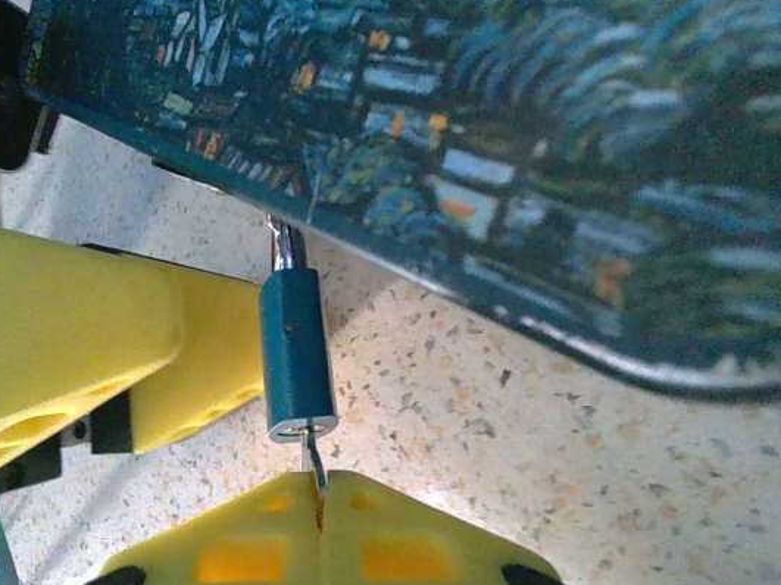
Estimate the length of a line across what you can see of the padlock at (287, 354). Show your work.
Actual size ≈ 1.1 cm
Opposite edges: (264, 357), (327, 350)
Size in the image = sqrt((327 - 264)^2 + (357 - 350)^2) = 63 px
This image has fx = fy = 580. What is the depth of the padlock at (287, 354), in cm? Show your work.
Depth = focal length * actual size / size in the image = 580 * 1.1 / 63 = 10.1 cm
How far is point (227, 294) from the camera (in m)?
0.15
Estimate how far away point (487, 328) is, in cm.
12.4
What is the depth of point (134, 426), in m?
0.16
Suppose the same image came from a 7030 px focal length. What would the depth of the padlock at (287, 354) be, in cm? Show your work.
Depth = focal length * actual size / size in the image = 7030 * 1.1 / 63 = 122.7 cm
